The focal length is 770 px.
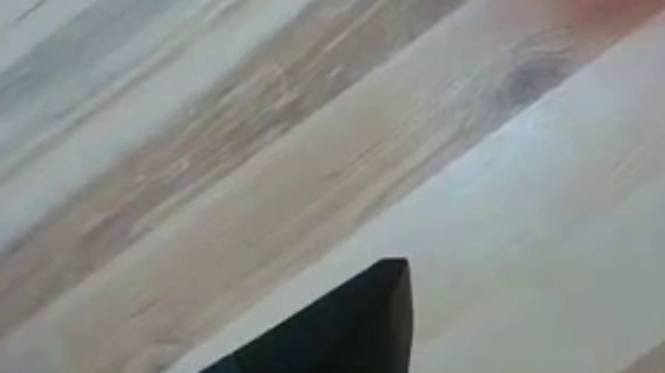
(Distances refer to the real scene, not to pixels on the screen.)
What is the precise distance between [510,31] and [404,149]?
54 millimetres

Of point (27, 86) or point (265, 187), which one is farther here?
point (27, 86)

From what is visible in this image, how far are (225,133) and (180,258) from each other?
0.151ft

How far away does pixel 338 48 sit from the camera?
0.275 meters

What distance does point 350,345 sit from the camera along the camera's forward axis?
0.080 meters

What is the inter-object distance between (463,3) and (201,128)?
0.103m

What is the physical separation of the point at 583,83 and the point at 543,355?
90 mm

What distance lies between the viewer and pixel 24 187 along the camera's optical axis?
12.20 inches

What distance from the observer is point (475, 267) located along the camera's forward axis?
0.248m

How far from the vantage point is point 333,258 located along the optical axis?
26.6 cm

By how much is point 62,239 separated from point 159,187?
40 mm

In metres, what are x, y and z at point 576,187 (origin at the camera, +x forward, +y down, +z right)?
(0.240, 0.001, 0.079)

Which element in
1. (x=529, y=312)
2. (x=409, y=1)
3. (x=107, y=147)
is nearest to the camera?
(x=529, y=312)

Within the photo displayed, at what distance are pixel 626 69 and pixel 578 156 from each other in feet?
0.109

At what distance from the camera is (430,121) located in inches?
10.22

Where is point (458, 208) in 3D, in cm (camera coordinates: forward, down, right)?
(25.2, 0.8, 4.2)

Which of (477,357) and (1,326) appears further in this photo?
(1,326)

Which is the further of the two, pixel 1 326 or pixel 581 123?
pixel 1 326

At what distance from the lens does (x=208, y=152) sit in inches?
11.28

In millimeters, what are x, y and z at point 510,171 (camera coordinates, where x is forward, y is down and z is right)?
(248, -5, 59)

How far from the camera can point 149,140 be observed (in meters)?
0.295

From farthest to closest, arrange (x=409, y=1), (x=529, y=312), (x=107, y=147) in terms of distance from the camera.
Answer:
(x=107, y=147) > (x=409, y=1) > (x=529, y=312)

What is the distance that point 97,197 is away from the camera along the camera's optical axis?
29.9 cm
